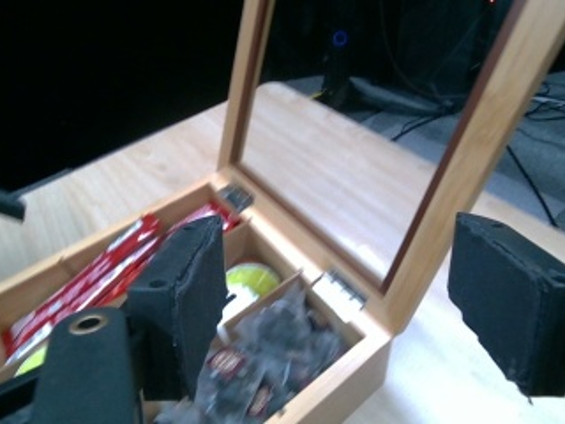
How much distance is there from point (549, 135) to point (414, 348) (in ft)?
5.103

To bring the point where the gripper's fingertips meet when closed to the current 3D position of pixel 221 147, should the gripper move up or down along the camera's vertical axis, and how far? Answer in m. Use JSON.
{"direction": "up", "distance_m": 0.067}

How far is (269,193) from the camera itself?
323mm

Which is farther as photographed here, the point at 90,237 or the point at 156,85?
the point at 156,85

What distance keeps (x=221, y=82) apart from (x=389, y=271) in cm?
146.0

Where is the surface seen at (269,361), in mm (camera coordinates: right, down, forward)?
(-8, 99, 254)

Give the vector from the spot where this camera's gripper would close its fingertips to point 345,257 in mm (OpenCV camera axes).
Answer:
(28, 25, 155)

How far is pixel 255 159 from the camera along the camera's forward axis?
1.123 feet

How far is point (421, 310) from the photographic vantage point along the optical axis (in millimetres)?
326

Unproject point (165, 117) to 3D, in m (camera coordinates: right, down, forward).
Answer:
(-0.443, -0.358, 1.480)

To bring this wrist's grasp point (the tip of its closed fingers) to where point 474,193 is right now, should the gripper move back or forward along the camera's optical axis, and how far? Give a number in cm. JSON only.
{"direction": "forward", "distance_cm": 7.9}

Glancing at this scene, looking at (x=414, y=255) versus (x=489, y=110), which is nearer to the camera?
(x=489, y=110)

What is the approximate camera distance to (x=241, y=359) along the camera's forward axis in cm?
25.1

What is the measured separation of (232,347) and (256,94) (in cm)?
20.3

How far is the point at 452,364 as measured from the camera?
0.291m

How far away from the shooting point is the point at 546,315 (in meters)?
0.065

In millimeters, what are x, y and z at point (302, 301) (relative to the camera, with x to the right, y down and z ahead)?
(15, 63, 273)

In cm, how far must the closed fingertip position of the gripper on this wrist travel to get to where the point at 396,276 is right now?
13.5

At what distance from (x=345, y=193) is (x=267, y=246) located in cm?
7.7

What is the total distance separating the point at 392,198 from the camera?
0.251 meters

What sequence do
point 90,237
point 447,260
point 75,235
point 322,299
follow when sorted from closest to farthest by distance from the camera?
point 322,299
point 90,237
point 447,260
point 75,235

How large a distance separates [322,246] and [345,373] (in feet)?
0.289

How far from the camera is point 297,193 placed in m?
0.309

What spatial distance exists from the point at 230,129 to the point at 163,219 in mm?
101

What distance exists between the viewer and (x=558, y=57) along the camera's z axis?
5.724 feet

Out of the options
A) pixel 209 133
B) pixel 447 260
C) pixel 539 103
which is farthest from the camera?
pixel 539 103

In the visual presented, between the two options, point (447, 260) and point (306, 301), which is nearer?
point (306, 301)
